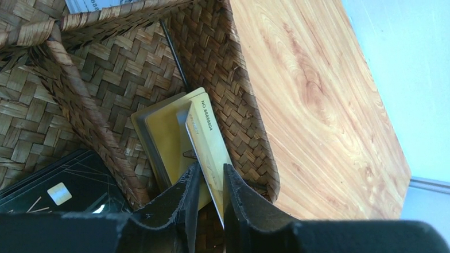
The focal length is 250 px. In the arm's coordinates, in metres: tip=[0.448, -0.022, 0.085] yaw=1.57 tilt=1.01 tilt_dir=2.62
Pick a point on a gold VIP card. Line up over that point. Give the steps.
Gold VIP card: pixel (201, 124)
Spot straight below the gripper: (176, 160)
Offset right in the image: about 0.021 m
Offset up in the image: about 0.026 m
Image right, in the arm's axes = (cos(yaw), sin(yaw)) = (cos(1.57), sin(1.57)) = (0.001, 1.000)
Image up, in the arm's axes = (-sin(yaw), cos(yaw)) = (-1.000, 0.001)
Move = offset right * image right + offset up * image up = 0.021 * (0.001, 1.000) + 0.026 * (-1.000, 0.001) = (-0.026, 0.021) m
Goal = tip + move = (0.448, -0.022) + (-0.026, 0.021) = (0.422, -0.001) m
Distance to move = sqrt((-0.026)^2 + 0.021^2) = 0.033 m
Lined up to begin with (within 0.02 m)? 0.033 >= 0.02, so no
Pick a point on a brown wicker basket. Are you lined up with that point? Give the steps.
Brown wicker basket: pixel (86, 63)
Spot straight below the gripper: (176, 160)
Offset right in the image: about -0.053 m
Offset up in the image: about 0.066 m
Image right, in the arm's axes = (cos(yaw), sin(yaw)) = (cos(1.57), sin(1.57)) = (0.001, 1.000)
Image up, in the arm's axes = (-sin(yaw), cos(yaw)) = (-1.000, 0.001)
Move = offset right * image right + offset up * image up = -0.053 * (0.001, 1.000) + 0.066 * (-1.000, 0.001) = (-0.066, -0.053) m
Goal = tip + move = (0.448, -0.022) + (-0.066, -0.053) = (0.382, -0.075) m
Distance to move = sqrt((-0.066)^2 + (-0.053)^2) = 0.085 m
Lined up (within 0.02 m)? 0.085 >= 0.02, so no
